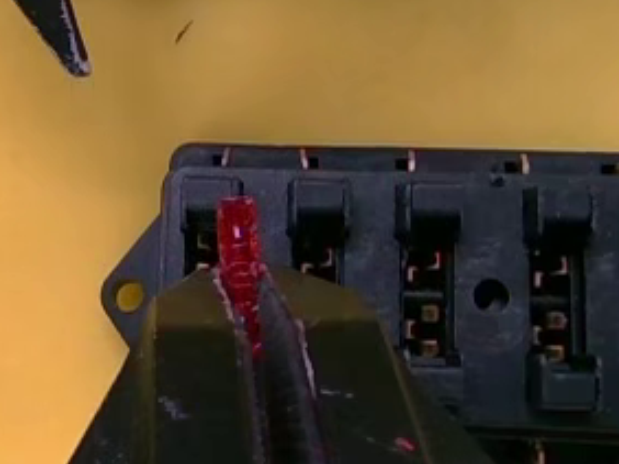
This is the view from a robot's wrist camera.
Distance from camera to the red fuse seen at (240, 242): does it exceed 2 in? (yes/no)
yes
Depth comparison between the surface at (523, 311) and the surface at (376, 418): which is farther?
the surface at (523, 311)
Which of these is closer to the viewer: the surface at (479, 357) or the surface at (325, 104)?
the surface at (479, 357)
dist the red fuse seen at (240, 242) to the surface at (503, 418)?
1.8 in
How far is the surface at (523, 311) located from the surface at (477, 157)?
1.2 in
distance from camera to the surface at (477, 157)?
5.7 in
